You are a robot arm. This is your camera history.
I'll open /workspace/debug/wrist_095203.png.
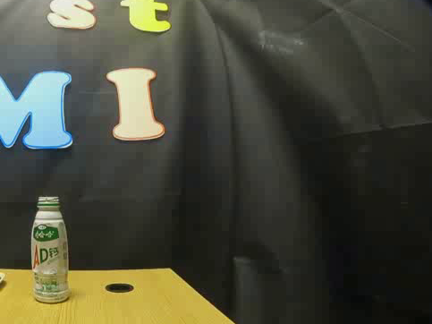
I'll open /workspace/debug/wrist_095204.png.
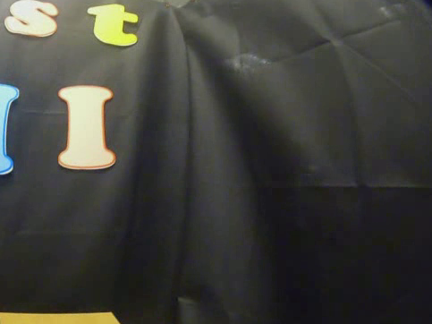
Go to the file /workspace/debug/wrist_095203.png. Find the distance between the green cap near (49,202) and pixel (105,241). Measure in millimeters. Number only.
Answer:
416
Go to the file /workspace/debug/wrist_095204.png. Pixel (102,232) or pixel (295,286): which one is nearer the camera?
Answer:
pixel (295,286)
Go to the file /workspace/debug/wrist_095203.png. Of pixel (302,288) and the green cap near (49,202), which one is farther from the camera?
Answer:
pixel (302,288)
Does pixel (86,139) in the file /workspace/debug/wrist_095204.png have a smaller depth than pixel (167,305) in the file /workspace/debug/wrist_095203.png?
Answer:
No.
